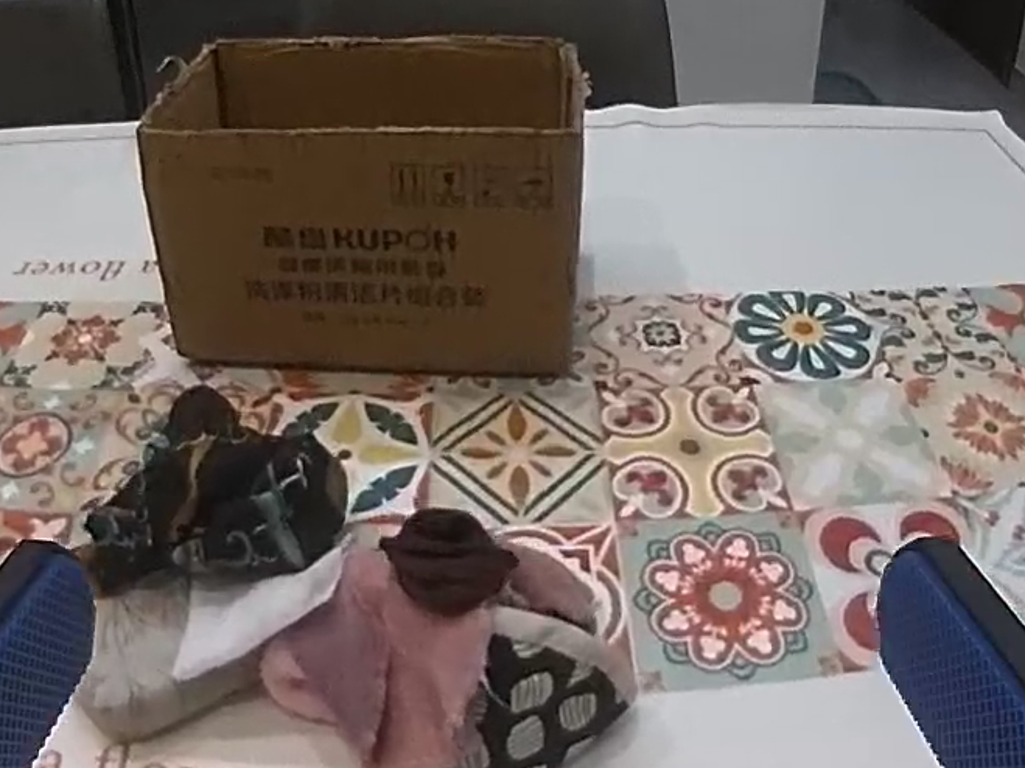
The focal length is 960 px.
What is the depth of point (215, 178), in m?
0.48
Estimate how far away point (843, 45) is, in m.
3.06
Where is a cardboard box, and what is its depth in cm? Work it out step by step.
Pixel: (353, 201)
Opposite edges: (147, 198), (579, 207)
Apparent span = sqrt((579 - 147)^2 + (207 - 198)^2) = 432 px
Actual span: about 22.7 cm
Depth = focal length * actual span / apparent span = 960 * 22.7 / 432 = 50.4 cm
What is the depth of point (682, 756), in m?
0.34
